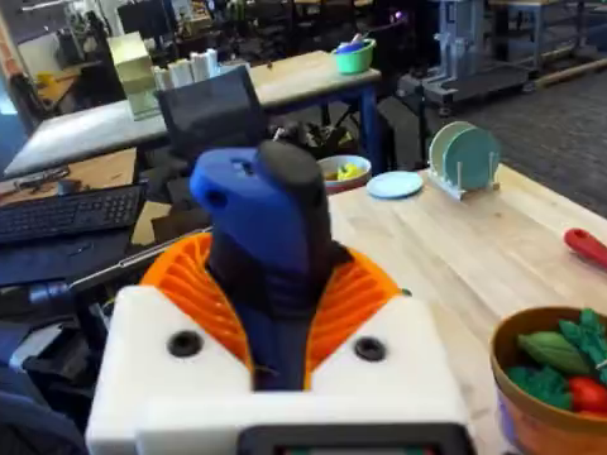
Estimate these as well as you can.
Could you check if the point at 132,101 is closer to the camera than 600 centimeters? yes
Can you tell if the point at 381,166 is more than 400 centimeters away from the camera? no
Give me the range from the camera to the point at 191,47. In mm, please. 4137
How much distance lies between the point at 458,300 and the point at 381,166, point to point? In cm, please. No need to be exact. 205
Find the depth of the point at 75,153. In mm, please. 2057
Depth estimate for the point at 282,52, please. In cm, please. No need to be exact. 391
